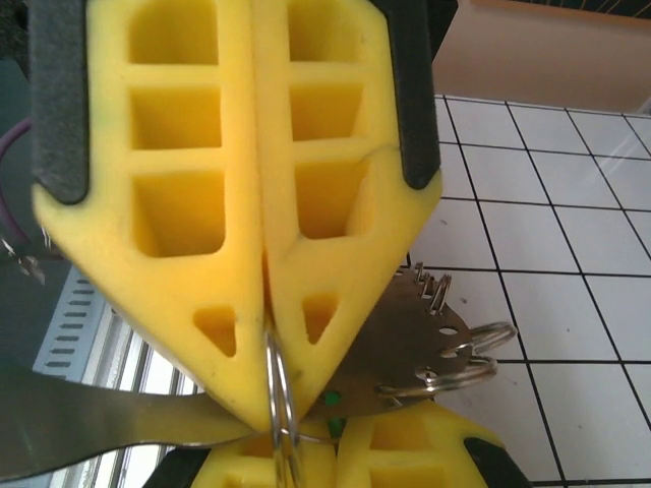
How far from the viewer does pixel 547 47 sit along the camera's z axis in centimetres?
61.6

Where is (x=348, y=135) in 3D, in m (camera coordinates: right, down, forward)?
(0.004, -0.017, 0.062)

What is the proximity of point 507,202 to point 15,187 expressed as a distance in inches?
21.43

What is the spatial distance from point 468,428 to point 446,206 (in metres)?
0.433

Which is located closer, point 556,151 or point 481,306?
point 481,306

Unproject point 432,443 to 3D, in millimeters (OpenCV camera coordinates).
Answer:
(17, 31, 64)

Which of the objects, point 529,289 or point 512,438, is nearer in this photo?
point 512,438

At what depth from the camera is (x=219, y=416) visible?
6.3 centimetres

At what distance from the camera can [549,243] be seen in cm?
46.4

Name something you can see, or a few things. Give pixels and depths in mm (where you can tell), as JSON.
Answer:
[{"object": "green key", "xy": [331, 399], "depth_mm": 76}, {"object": "keyring", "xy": [276, 391]}]

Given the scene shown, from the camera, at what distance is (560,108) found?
62.6 centimetres

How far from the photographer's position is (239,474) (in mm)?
58

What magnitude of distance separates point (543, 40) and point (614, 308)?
423 mm

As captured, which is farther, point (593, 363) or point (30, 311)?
point (593, 363)

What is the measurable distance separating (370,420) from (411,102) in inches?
2.07

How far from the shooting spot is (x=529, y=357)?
14.94 inches

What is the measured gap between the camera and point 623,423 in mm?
355

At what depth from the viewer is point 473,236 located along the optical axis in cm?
45.5
